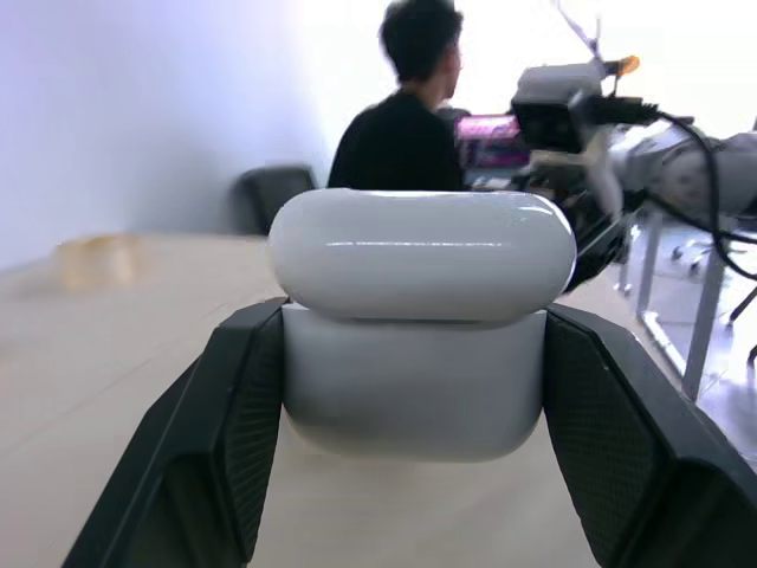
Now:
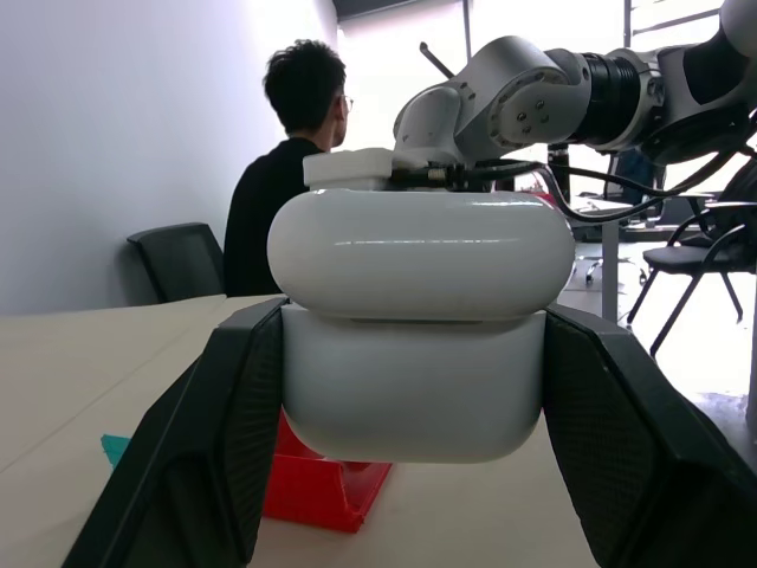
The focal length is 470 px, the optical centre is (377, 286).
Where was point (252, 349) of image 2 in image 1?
on the gripper
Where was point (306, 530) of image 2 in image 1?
hidden
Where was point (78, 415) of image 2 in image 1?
[206, 324]
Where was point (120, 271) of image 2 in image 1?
[232, 205]
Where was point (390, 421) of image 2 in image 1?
moved
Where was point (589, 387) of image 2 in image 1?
on the gripper
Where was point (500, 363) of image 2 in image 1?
moved
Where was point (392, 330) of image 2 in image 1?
moved
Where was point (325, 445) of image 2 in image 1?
on the gripper
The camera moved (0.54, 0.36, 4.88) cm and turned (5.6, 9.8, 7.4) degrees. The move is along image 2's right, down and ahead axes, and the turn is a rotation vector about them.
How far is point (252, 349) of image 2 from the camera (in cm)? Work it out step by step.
In image 1: it moves with the camera, so can't triangulate
Depth by eye ≈ 7.5 cm
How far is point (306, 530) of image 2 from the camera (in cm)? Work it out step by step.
In image 1: hidden, so can't triangulate
Depth by eye ≈ 21.8 cm
